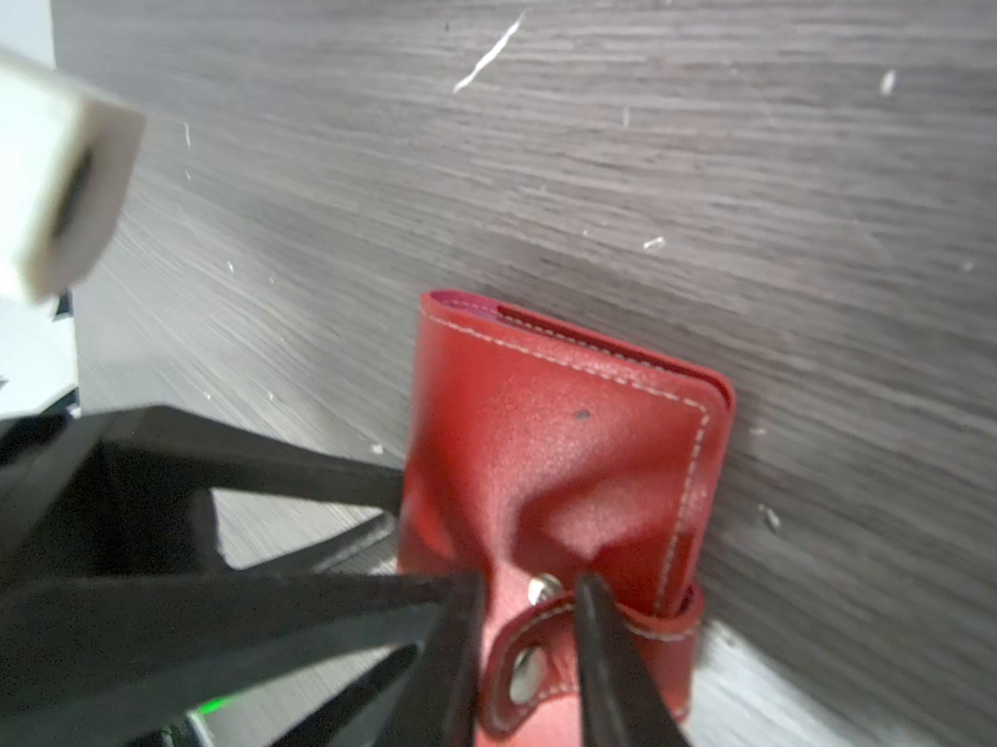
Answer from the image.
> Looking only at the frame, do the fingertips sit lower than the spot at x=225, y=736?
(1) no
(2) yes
(1)
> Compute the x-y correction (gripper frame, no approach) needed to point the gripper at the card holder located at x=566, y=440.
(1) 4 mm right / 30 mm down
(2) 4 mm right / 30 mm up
(2)
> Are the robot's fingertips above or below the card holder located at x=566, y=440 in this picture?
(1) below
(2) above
(1)
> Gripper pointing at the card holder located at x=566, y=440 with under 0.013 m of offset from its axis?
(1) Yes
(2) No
(2)
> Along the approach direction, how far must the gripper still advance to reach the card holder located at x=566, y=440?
8 mm.
